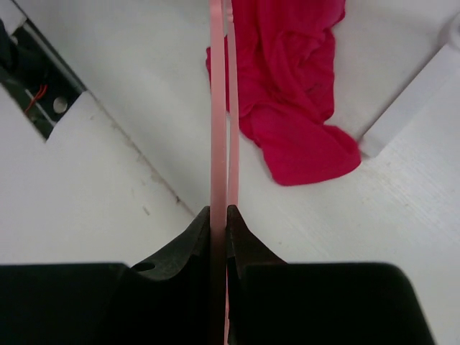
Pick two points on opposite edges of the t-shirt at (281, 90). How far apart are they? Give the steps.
Real span: about 12.4 cm
Endpoints: (238, 95), (333, 85)
Span in the image = sqrt((333 - 238)^2 + (95 - 85)^2) = 96 px
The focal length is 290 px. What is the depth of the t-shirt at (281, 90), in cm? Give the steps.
Depth = focal length * real span / span in the image = 290 * 12.4 / 96 = 37.5 cm
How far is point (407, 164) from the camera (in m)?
0.366
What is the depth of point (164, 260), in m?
0.078
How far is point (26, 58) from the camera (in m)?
0.467
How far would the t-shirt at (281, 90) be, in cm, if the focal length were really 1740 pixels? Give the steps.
Depth = focal length * real span / span in the image = 1740 * 12.4 / 96 = 224.8 cm
